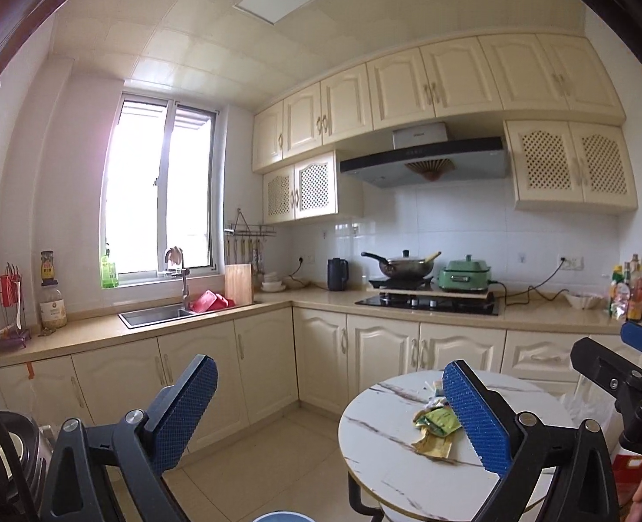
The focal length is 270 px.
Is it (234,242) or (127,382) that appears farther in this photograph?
(234,242)

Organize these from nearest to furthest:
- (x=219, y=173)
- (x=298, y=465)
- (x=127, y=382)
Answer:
(x=127, y=382)
(x=298, y=465)
(x=219, y=173)

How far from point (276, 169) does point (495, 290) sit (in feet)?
5.996

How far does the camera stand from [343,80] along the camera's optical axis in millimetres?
1643

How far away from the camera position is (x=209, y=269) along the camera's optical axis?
193.7 centimetres

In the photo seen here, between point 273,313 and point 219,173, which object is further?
point 219,173

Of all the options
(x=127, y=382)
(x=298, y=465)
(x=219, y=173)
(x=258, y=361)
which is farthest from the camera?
(x=219, y=173)

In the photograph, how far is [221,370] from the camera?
4.202 ft

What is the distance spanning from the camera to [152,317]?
119.3 centimetres

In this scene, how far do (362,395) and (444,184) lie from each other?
5.007ft

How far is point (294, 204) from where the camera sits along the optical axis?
2063mm

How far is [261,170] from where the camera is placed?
2.206m

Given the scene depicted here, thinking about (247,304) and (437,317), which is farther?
(247,304)

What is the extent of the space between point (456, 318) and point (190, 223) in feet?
6.088

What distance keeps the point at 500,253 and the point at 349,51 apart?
5.334 ft

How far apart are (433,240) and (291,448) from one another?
1517mm

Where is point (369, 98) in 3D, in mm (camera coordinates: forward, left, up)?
(1511, -289, 1020)

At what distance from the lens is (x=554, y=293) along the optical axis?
1.194 metres

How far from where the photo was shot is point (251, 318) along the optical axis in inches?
57.45

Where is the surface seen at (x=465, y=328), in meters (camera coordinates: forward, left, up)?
(1.058, -0.616, -0.277)

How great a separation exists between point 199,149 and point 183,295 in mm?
1230

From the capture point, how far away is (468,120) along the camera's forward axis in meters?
1.209

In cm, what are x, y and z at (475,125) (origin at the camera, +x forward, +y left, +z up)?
(124.0, -83.8, 77.0)
